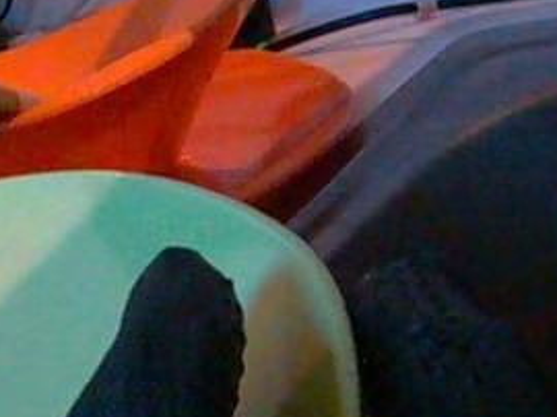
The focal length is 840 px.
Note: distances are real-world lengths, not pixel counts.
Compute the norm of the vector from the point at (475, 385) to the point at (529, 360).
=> 0.7 cm
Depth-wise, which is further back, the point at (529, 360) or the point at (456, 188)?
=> the point at (456, 188)
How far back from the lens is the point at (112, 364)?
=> 7.9 cm
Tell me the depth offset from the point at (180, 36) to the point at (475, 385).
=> -19.4 cm
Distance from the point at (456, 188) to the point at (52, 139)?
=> 14.2 cm
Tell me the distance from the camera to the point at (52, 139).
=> 25.7 cm
